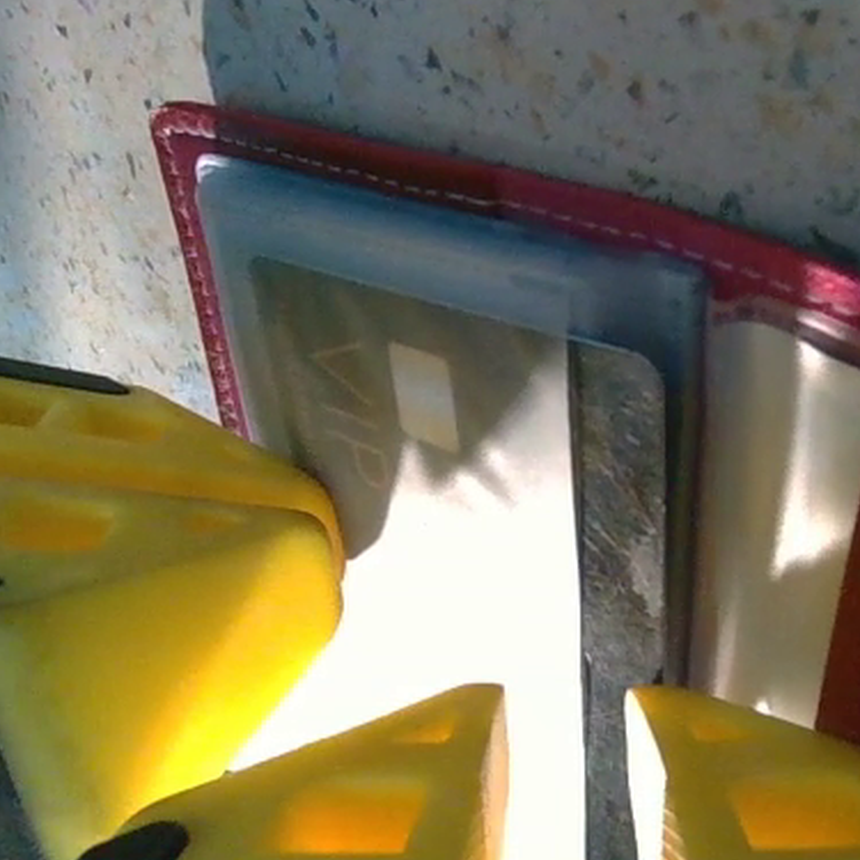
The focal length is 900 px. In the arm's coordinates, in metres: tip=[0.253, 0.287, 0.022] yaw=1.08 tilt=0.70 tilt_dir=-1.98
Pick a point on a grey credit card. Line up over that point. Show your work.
Grey credit card: at (423, 455)
Going straight down, the gripper lands at: (618, 682)
Error right in the picture ≈ -0.026 m
Error up in the picture ≈ 0.020 m
Picture right, in the arm's axes = (cos(yaw), sin(yaw)) = (cos(1.08), sin(1.08)) = (0.471, 0.882)
Picture up, in the arm's axes = (-sin(yaw), cos(yaw)) = (-0.882, 0.471)
Move = error right * picture right + error up * picture up = -0.026 * (0.471, 0.882) + 0.020 * (-0.882, 0.471) = (-0.030, -0.014) m
Target = tip + move = (0.253, 0.287) + (-0.030, -0.014) = (0.223, 0.273) m
Length of the move = sqrt((-0.030)^2 + (-0.014)^2) = 0.033 m
Lined up before moving (within 0.02 m)? 0.033 >= 0.02, so no
